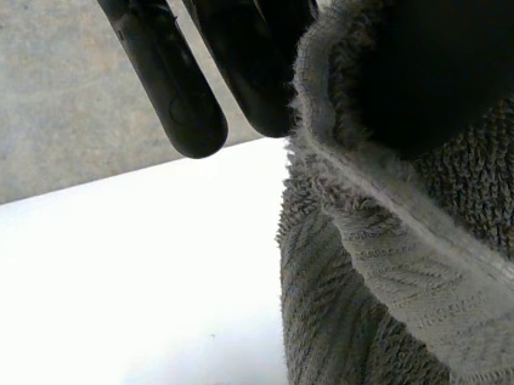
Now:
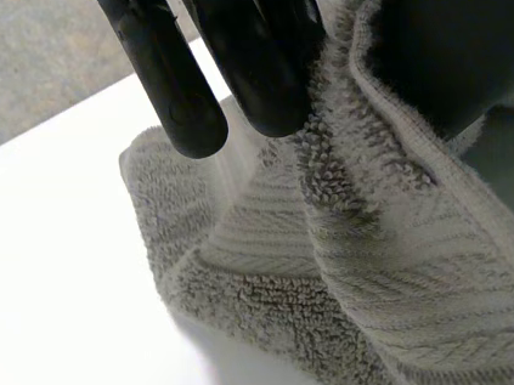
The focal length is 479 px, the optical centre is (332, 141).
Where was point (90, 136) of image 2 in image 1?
[118, 214]
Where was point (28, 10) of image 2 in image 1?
[105, 81]
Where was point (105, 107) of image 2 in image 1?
[141, 187]
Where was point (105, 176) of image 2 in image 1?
[118, 264]
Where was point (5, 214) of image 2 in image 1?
[10, 274]
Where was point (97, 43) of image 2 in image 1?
[155, 124]
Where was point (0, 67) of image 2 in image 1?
[61, 125]
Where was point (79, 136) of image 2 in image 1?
[108, 211]
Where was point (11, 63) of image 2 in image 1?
[72, 124]
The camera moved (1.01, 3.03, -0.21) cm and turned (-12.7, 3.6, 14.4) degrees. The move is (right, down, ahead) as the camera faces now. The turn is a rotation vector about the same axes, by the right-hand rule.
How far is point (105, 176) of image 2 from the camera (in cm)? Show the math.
Same point in image 1: (118, 264)
Lens distortion: small
Corrected for the turn = (118, 264) rotated by (12.7, -3.6, -14.4) degrees = (115, 210)
Parallax in y = 210 − 176 = 34 px
Pixels from centre = 210 − 141 = 69 px
Depth = (focal length × move down − pixels from centre × move ahead) ÷ parallax = (479 × 3.03 − 69 × (-0.21)) ÷ 34 = (1451.37 − (-14.49)) ÷ 34 = 1465.86 ÷ 34 = 43.1 cm
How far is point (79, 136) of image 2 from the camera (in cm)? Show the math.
Same point in image 1: (108, 211)
Lens distortion: small
Corrected for the turn = (108, 211) rotated by (12.7, -3.6, -14.4) degrees = (87, 164)
Parallax in y = 164 − 136 = 28 px
Pixels from centre = 164 − 141 = 23 px
Depth = (focal length × move down − pixels from centre × move ahead) ÷ parallax = (479 × 3.03 − 23 × (-0.21)) ÷ 28 = (1451.37 − (-4.83)) ÷ 28 = 1456.2 ÷ 28 = 52.0 cm
